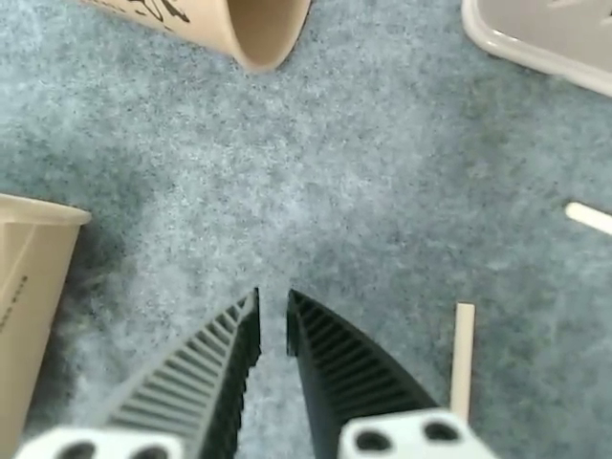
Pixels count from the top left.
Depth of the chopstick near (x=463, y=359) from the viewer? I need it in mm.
144
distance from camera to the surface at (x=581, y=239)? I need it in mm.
148
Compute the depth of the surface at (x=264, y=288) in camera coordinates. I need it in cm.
15.4
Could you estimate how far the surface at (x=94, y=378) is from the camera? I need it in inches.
6.1
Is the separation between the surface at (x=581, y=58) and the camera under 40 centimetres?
Yes
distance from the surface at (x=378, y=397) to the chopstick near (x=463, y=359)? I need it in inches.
2.7
